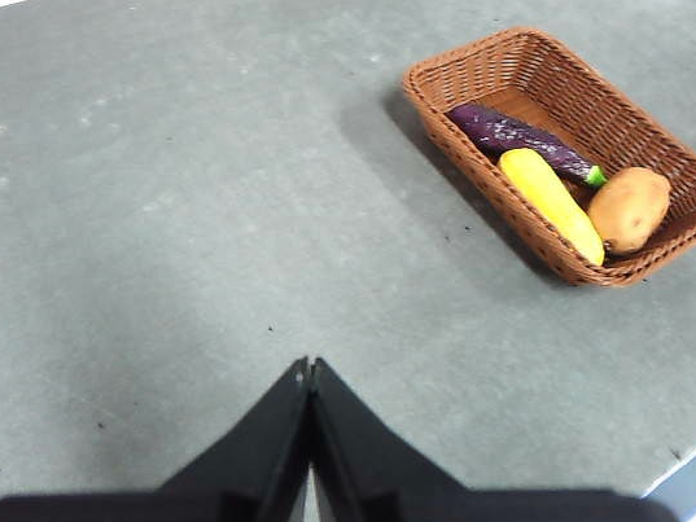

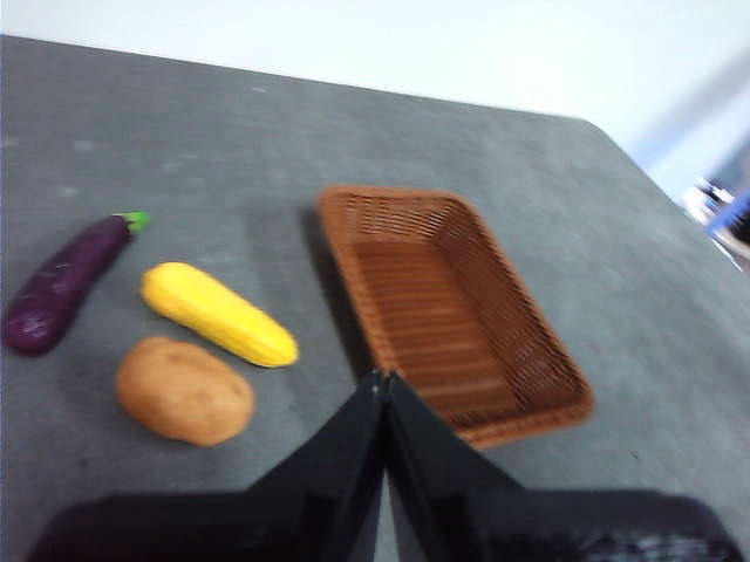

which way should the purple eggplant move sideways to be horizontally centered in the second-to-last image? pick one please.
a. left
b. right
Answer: a. left
